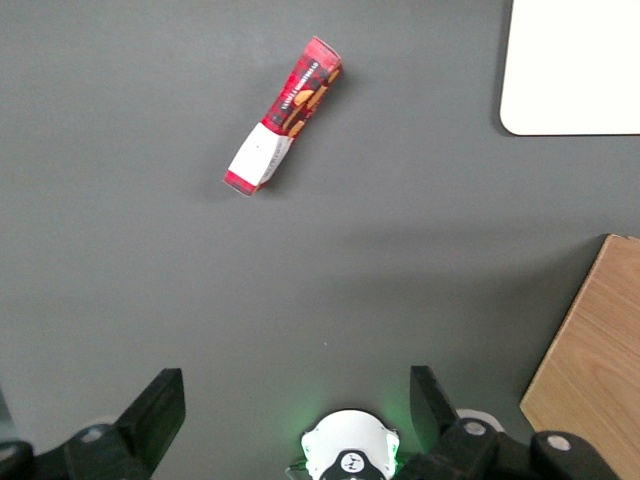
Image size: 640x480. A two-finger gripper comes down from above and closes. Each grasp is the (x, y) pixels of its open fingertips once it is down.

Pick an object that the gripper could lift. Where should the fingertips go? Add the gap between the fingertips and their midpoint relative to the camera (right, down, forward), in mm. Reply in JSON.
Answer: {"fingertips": [[260, 102], [301, 137]], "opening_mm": 69, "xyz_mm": [-55, -165, 511]}

